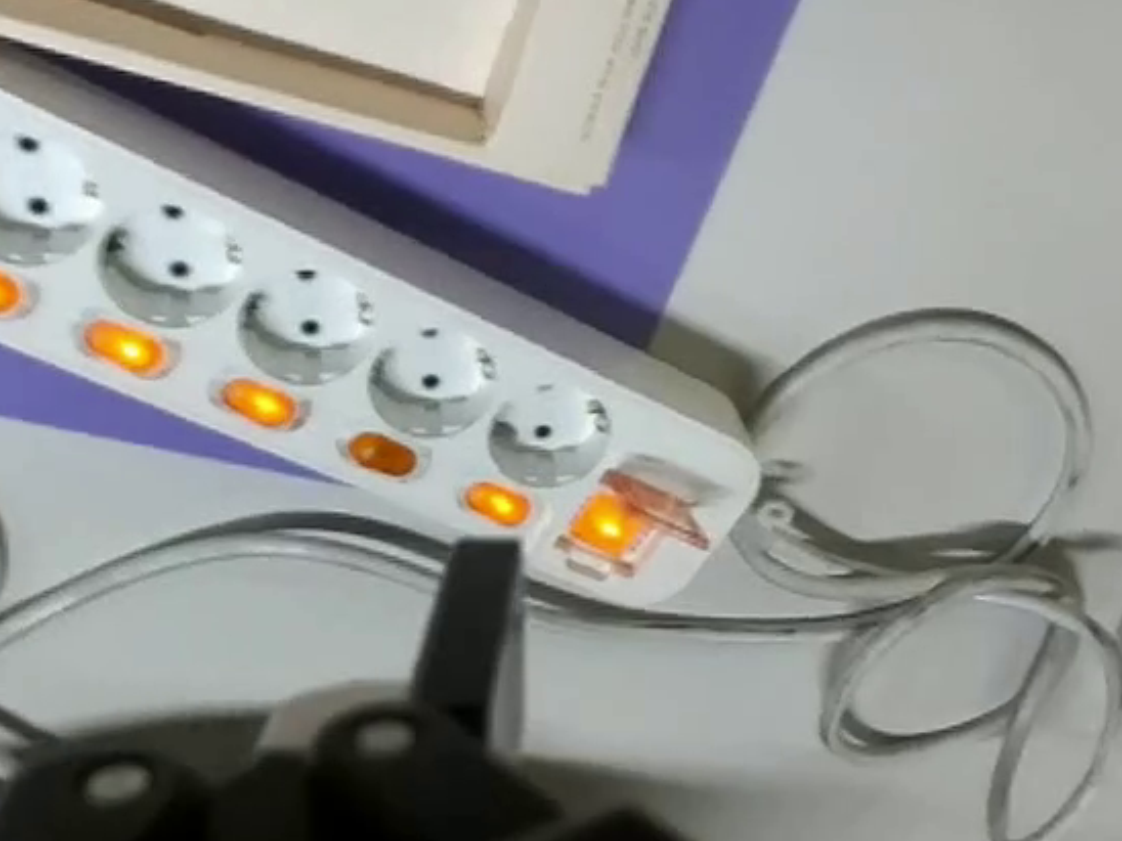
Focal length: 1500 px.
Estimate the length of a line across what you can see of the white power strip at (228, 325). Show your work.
Real span ≈ 8.1 cm
Opposite edges: (188, 419), (289, 183)
Apparent span = √((289 - 188)² + (419 - 183)²) = 257 px
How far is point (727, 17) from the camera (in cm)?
45.4
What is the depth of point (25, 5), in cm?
40.7
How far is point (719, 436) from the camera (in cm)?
49.9
